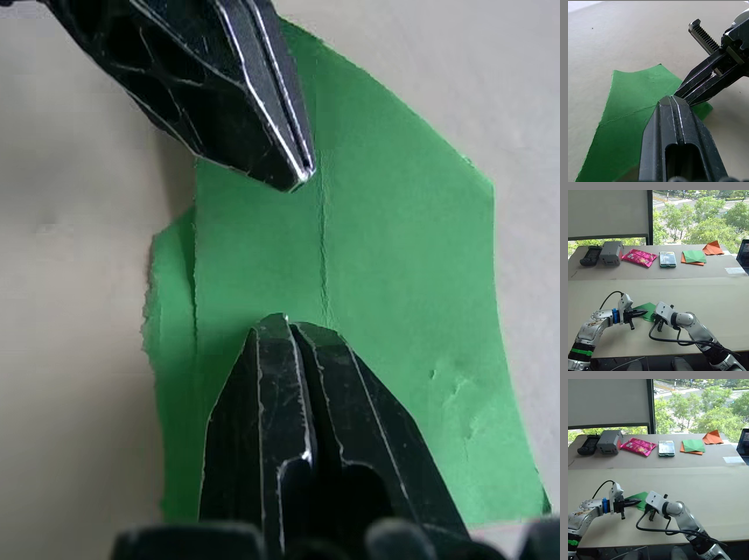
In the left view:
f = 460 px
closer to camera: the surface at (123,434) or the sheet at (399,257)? The surface at (123,434)
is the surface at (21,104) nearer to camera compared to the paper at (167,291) No
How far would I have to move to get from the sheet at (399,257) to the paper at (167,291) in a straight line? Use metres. ~0.058 metres
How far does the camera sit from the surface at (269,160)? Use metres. ~0.082 metres
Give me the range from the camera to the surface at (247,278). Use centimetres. ~10.8 centimetres
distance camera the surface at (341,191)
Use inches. ~4.7 inches
